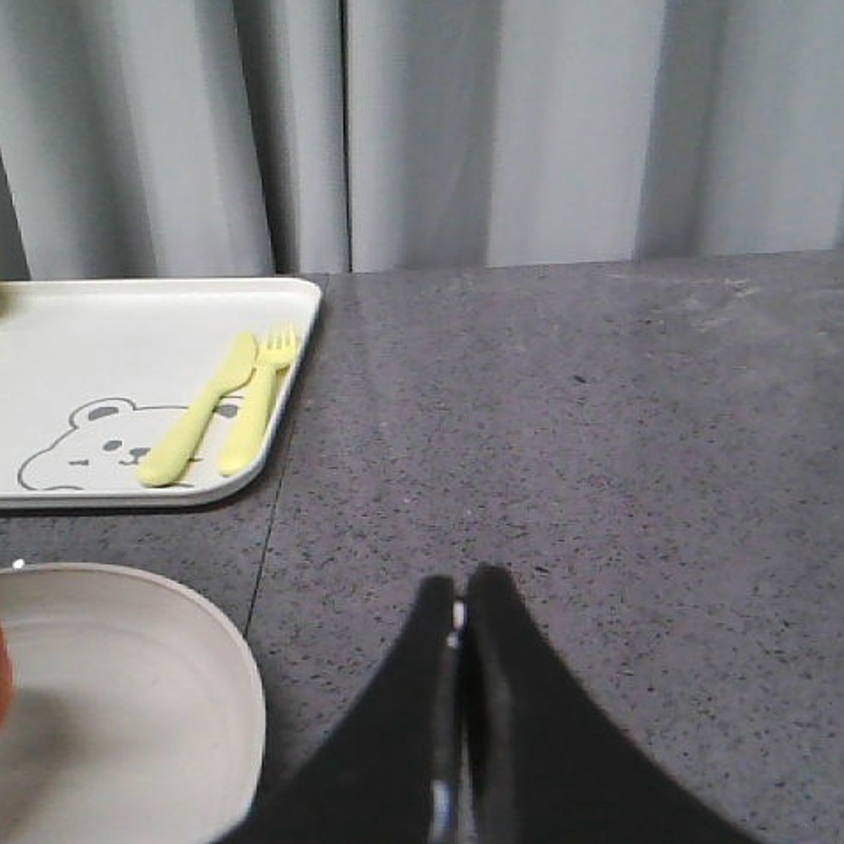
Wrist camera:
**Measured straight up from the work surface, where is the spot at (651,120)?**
10.5 cm

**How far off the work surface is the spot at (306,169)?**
8.1 cm

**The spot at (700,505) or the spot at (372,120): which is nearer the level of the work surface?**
The spot at (700,505)

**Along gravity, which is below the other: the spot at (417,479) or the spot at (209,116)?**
The spot at (417,479)

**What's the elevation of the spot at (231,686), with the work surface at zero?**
1.6 cm

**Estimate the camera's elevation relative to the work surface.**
25.6 cm

